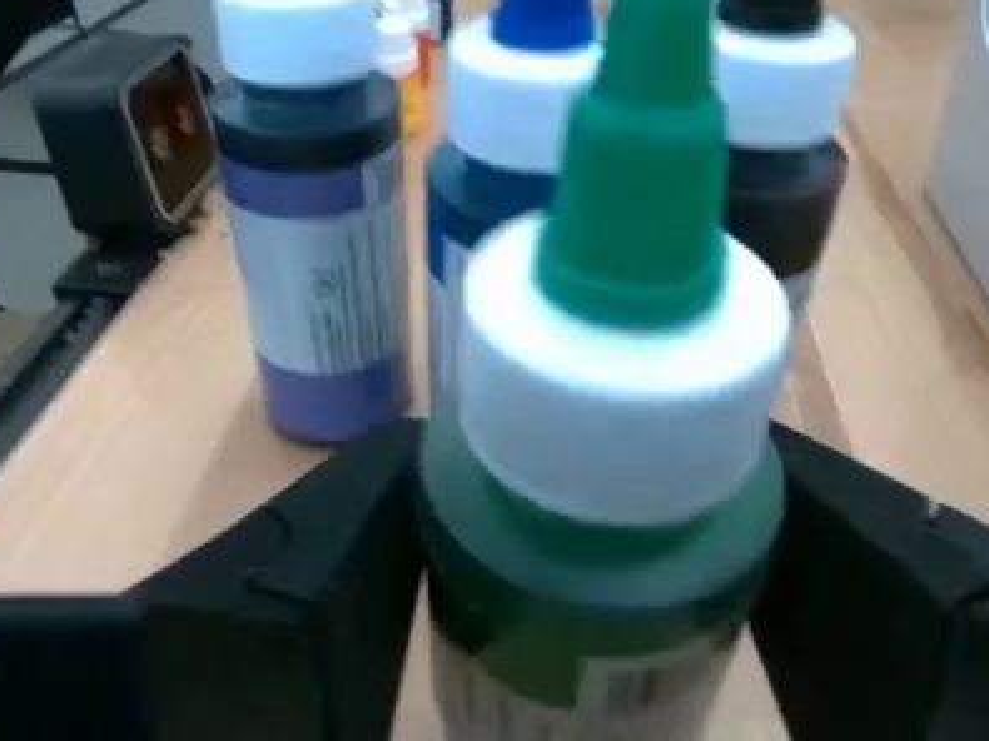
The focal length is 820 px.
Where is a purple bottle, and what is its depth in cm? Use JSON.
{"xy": [301, 103], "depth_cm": 13.8}
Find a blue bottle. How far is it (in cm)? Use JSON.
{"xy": [524, 53], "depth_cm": 11.1}
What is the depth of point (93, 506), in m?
0.165
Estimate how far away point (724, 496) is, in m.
0.069
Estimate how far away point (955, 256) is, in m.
0.251
